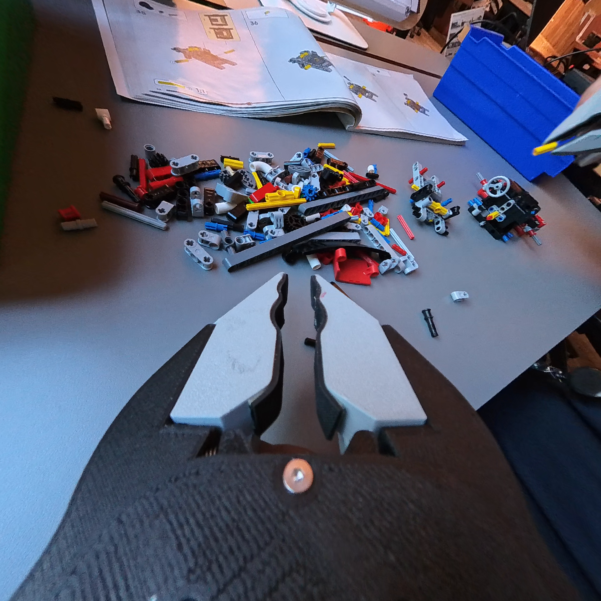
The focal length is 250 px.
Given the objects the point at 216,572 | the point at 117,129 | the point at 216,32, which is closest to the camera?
the point at 216,572

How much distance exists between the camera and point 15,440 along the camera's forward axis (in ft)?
0.344

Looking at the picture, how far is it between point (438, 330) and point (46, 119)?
34.1cm

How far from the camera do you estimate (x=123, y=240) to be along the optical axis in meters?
0.160

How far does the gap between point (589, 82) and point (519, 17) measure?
8.897 feet

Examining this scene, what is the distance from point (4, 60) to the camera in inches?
6.15

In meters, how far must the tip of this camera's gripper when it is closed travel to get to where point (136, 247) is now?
0.106

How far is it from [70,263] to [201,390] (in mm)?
133

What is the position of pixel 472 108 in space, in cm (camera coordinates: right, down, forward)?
(33.4, -37.2, 48.9)

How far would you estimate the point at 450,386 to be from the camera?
0.072 m

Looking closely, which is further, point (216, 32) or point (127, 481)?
point (216, 32)

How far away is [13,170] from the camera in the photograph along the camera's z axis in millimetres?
155

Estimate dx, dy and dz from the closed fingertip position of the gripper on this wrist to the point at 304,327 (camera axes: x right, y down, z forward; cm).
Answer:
(0.3, 3.4, 2.4)

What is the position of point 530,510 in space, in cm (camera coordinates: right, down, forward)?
(19.2, 17.6, 21.1)

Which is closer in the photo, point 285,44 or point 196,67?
point 196,67

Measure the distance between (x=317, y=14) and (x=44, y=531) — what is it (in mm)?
743

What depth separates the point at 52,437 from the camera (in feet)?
0.358

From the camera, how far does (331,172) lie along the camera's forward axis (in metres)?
0.245

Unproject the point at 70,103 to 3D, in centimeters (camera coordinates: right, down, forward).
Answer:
(-17.1, -14.6, 18.8)

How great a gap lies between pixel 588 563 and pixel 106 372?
0.334 m

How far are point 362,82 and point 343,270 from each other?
1.231 ft

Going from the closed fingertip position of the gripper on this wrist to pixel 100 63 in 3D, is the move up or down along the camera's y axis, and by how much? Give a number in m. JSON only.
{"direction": "up", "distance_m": 0.196}

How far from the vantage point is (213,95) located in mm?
255

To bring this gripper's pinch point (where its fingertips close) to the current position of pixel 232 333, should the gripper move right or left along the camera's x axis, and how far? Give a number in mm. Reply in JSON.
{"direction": "left", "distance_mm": 24}

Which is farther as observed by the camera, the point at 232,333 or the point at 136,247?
the point at 136,247

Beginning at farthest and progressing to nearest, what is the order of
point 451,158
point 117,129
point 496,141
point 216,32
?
point 496,141 > point 451,158 > point 216,32 > point 117,129

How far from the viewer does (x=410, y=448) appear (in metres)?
0.058
